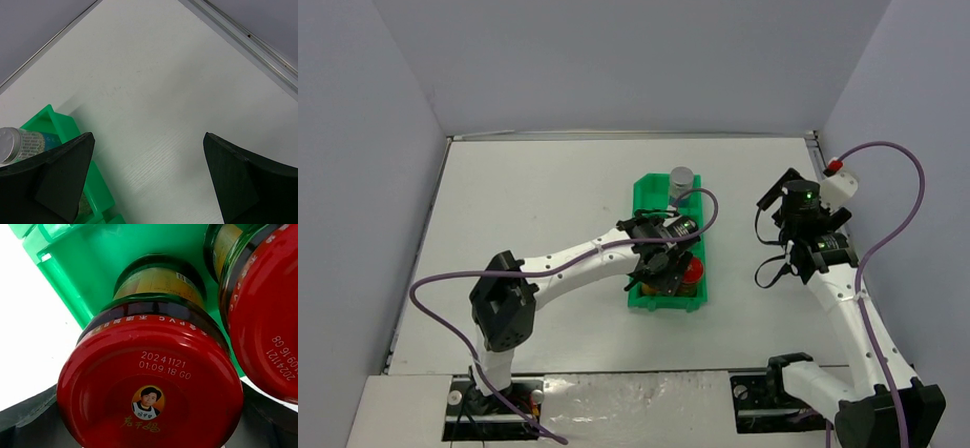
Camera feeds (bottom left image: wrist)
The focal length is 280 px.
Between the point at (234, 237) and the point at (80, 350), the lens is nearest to the point at (80, 350).
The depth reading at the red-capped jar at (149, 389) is 9 cm.
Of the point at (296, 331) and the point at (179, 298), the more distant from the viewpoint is the point at (179, 298).
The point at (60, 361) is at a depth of 26 cm.
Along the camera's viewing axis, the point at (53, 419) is 10 cm out.
